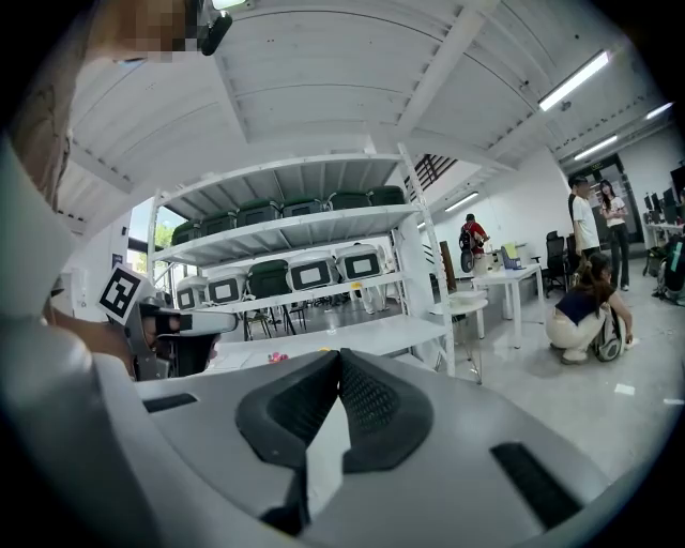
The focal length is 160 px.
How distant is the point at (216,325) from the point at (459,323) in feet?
8.1 ft
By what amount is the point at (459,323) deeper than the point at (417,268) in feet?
1.2 ft
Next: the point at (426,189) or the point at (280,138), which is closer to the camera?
the point at (280,138)
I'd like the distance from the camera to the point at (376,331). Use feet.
3.9 ft
